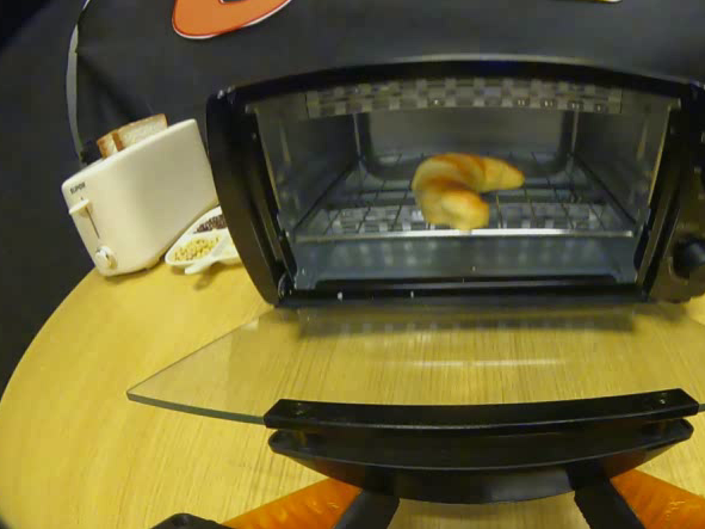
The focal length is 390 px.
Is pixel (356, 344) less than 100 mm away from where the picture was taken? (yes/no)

no

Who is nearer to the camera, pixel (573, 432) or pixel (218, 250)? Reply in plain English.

Of the two, pixel (573, 432) and pixel (218, 250), the one nearest the camera is pixel (573, 432).

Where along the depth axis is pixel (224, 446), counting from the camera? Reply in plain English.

Along the camera's viewing axis, pixel (224, 446) is 202 mm out.

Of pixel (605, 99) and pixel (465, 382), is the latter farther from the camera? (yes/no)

yes

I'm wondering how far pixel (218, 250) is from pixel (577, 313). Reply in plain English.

In the real scene, pixel (577, 313) and pixel (218, 250) are separated by 361 mm, point to point.

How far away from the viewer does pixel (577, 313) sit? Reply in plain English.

The distance from the camera to pixel (577, 313) is 234 mm.

